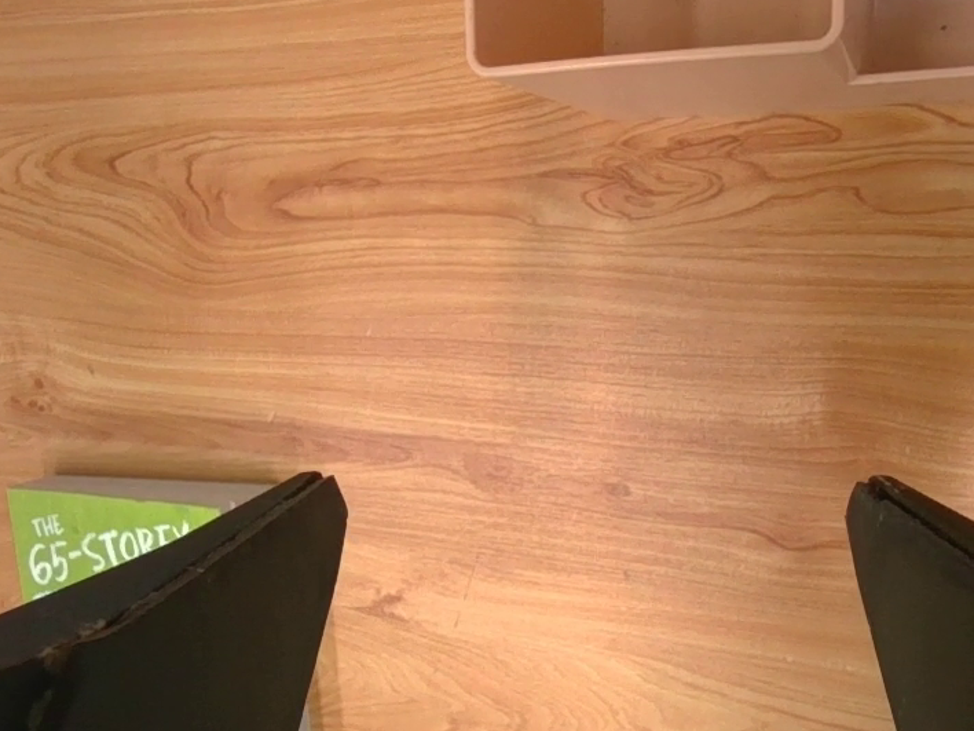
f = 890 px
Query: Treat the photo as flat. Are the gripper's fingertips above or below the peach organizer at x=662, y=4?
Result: Below
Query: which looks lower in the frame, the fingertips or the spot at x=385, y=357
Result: The fingertips
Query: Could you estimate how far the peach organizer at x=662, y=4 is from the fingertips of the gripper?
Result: About 18.4 centimeters
